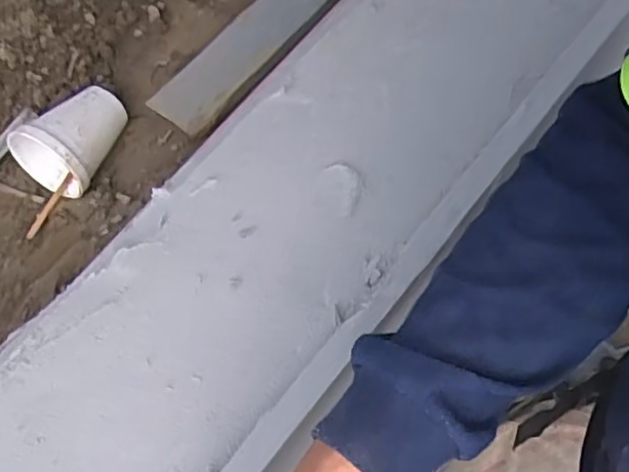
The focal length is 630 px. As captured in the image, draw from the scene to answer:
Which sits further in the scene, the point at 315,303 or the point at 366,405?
the point at 315,303

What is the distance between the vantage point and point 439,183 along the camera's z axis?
0.441 meters

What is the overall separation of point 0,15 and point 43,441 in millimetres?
454

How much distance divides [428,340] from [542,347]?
5.3cm

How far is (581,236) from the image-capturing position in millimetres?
278

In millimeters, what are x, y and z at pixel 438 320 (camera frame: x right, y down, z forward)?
(56, 38, 281)

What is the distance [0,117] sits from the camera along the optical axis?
66.3 cm

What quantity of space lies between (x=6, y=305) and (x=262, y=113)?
311 mm

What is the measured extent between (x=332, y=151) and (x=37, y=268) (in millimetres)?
315

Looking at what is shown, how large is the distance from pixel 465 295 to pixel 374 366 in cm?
5.3

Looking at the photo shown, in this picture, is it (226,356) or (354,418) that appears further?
(226,356)

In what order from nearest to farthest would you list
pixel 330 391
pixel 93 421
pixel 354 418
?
pixel 354 418, pixel 330 391, pixel 93 421

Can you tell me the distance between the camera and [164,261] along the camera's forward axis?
1.444 ft

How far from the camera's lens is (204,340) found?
414 millimetres

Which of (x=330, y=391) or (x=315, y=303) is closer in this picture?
(x=330, y=391)

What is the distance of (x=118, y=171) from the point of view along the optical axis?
624 mm

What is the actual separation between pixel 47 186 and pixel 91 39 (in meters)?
0.172

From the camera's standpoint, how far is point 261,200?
1.482 feet

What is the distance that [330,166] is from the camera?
45.6 centimetres

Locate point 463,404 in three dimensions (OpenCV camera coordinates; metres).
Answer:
(0.067, 0.076, 0.277)

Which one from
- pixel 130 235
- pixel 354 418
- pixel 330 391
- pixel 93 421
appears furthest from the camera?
pixel 130 235

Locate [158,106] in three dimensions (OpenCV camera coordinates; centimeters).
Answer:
(-15.0, -12.5, 61.8)

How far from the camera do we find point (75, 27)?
0.688 meters
